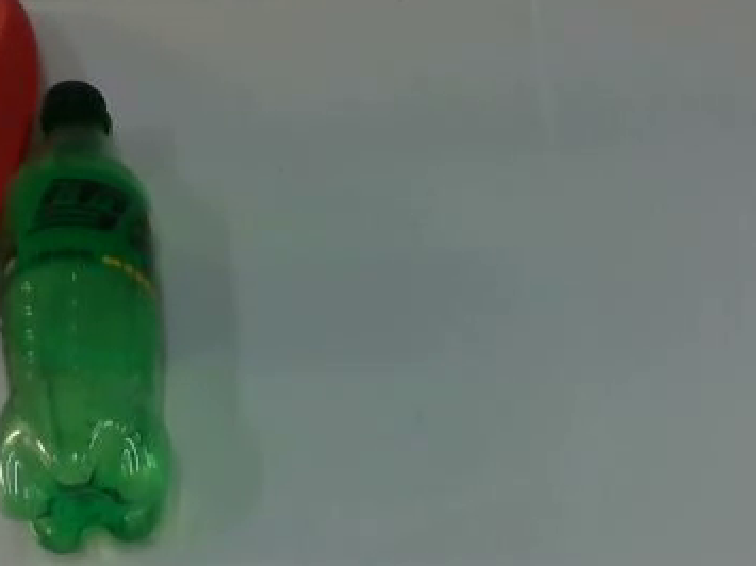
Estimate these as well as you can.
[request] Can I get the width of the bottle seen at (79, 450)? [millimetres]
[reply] about 57 mm
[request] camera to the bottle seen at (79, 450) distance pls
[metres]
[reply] about 0.447 m
